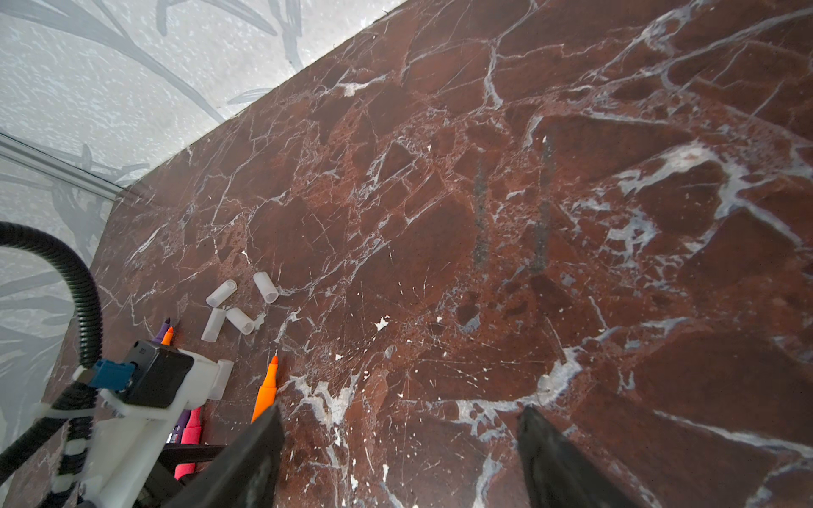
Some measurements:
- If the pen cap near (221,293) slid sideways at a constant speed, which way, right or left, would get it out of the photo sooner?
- Left
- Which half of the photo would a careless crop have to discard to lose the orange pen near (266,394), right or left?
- Left
